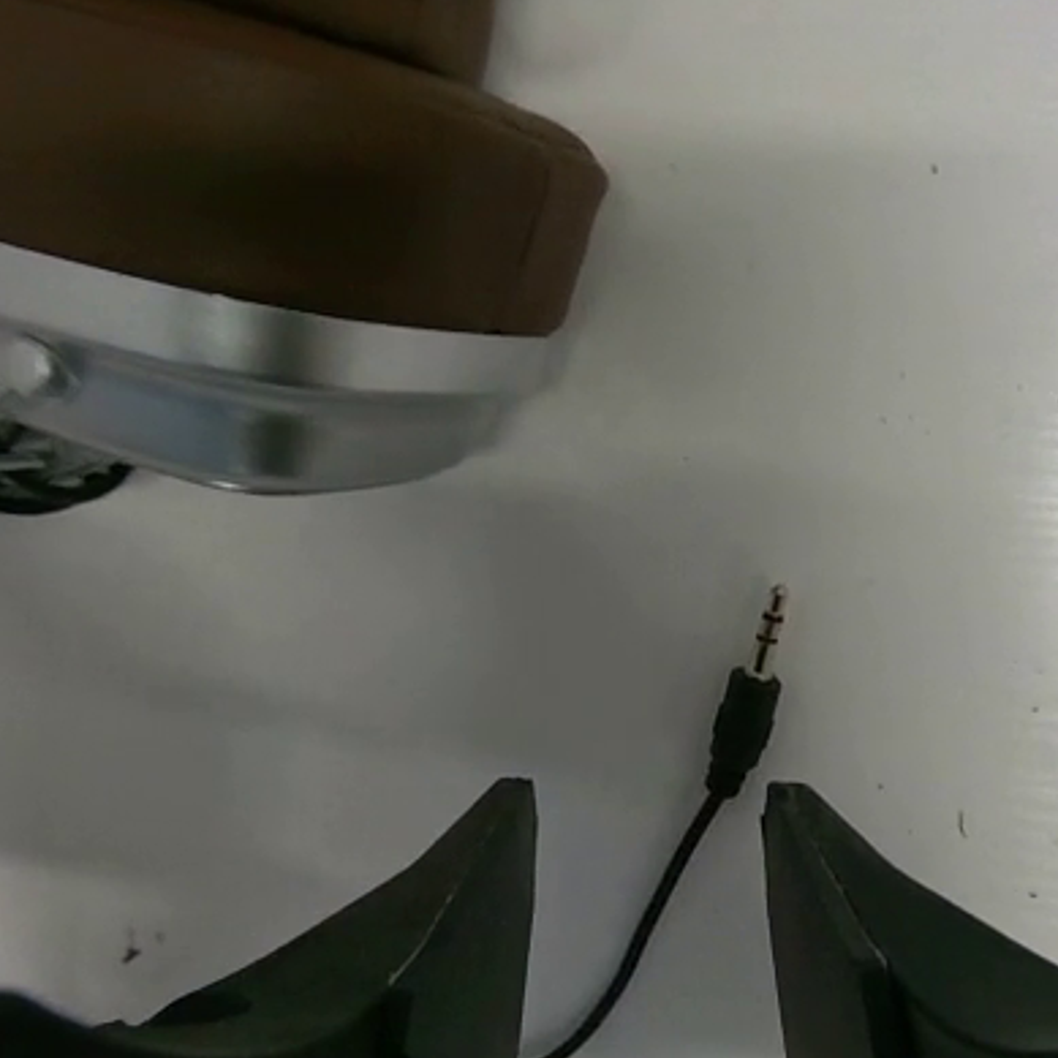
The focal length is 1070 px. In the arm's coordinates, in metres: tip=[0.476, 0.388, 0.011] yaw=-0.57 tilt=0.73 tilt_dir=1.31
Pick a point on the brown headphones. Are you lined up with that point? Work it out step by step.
Brown headphones: at (243, 169)
Going straight down, the gripper lands at: (687, 756)
Offset right in the picture ≈ -0.024 m
Offset up in the picture ≈ 0.073 m
Picture right, in the arm's axes = (cos(yaw), sin(yaw)) = (cos(-0.57), sin(-0.57)) = (0.842, -0.540)
Picture up, in the arm's axes = (-sin(yaw), cos(yaw)) = (0.540, 0.842)
Move = offset right * picture right + offset up * picture up = -0.024 * (0.842, -0.540) + 0.073 * (0.540, 0.842) = (0.019, 0.074) m
Target = tip + move = (0.476, 0.388) + (0.019, 0.074) = (0.495, 0.462) m
Length of the move = sqrt(0.019^2 + 0.074^2) = 0.076 m
Lined up (within 0.02 m)? 0.076 >= 0.02, so no
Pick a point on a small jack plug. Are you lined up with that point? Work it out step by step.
Small jack plug: at (749, 708)
Going straight down, the gripper lands at: (687, 756)
Offset right in the picture ≈ 0.011 m
Offset up in the picture ≈ 0.009 m
Picture right, in the arm's axes = (cos(yaw), sin(yaw)) = (cos(-0.57), sin(-0.57)) = (0.842, -0.540)
Picture up, in the arm's axes = (-sin(yaw), cos(yaw)) = (0.540, 0.842)
Move = offset right * picture right + offset up * picture up = 0.011 * (0.842, -0.540) + 0.009 * (0.540, 0.842) = (0.014, 0.002) m
Target = tip + move = (0.476, 0.388) + (0.014, 0.002) = (0.490, 0.390) m
Length of the move = sqrt(0.014^2 + 0.002^2) = 0.014 m
Lined up (within 0.02 m)? 0.014 < 0.02, so yes
